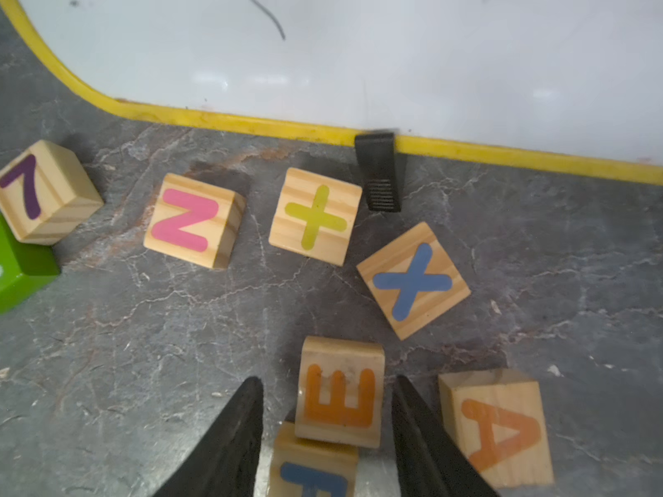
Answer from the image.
### What's the range from the camera to the spot at [535, 150], in centimetres? Use a full sentence.
Seen from the camera, the spot at [535, 150] lies at a depth of 9.0 centimeters.

### Which lies at a shorter distance from the camera: the spot at [83, 423] or the spot at [492, 117]? Use a full sentence.
Depth-wise, of the spot at [83, 423] and the spot at [492, 117], the nearer is the spot at [492, 117].

### I want to know how far the spot at [535, 150] is from the spot at [492, 117]. Use centimetres. Use a full sentence.
The distance from the spot at [535, 150] to the spot at [492, 117] is 2.0 centimeters.

### What distance is the spot at [645, 48] from the camera at, in centimetres? Use a full sentence.
The camera depth at the spot at [645, 48] is 6.8 centimeters.

### From the camera's point of view, is the spot at [385, 146] or the spot at [343, 320] farther away? Use a full sentence.
In terms of distance to the camera, between the spot at [343, 320] and the spot at [385, 146] the larger belongs to the spot at [343, 320].

### What's the z-distance of the spot at [327, 474] from the camera, in centimetres? Use a full sentence.
The distance between the lens and the spot at [327, 474] is 9.8 centimeters.

### distance from the spot at [343, 320] to the spot at [645, 48], in centimetres? Use a full sentence.
Taking depth into account, the spot at [343, 320] and the spot at [645, 48] are 11.3 centimeters apart.

